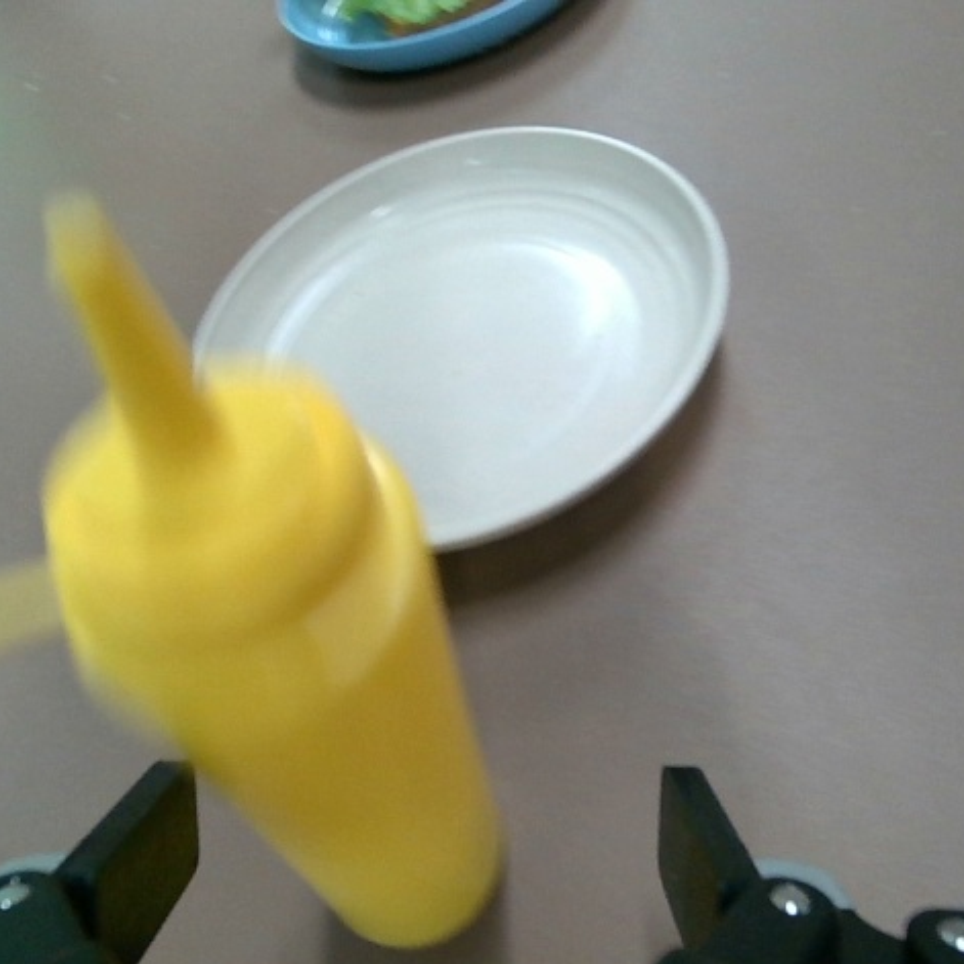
**Question:** How far is it from the fingertips to the cream-white plate seen at (508, 295)? Reply in plain English.
**Answer:** The cream-white plate seen at (508, 295) sits 20 cm from the gripper's fingertips.

**Question:** What advance is still needed to bring the fingertips level with the blue plate seen at (357, 41)? Reply in plain English.
**Answer:** Depth-wise, along the approach, the blue plate seen at (357, 41) lies in front of the fingers by 30 cm.

**Question:** Along the viewing direction, how far away is the yellow squeeze bottle? Reply in plain English.
**Answer:** Relative to the camera, the yellow squeeze bottle sits at a depth of 9 cm.

**Question:** Sideways distance, fingertips to the yellow squeeze bottle? Reply in plain English.
**Answer:** Laterally, the yellow squeeze bottle lies away from the gripper tips by 2 cm left.

**Question:** teleop check: sideways distance from claw to the blue plate seen at (357, 41)? Reply in plain English.
**Answer:** In the left-right direction, the blue plate seen at (357, 41) is displaced from the claw by 6 cm left.

